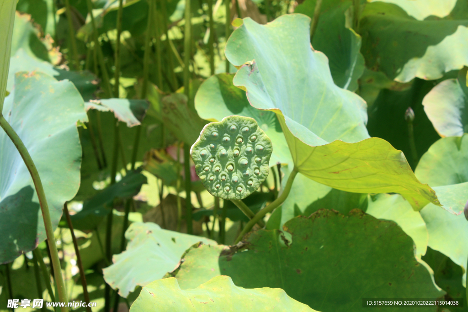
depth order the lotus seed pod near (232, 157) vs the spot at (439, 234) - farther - the spot at (439, 234)
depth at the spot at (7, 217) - 27.6 in
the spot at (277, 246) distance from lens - 29.0 in
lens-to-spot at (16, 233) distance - 27.6 in
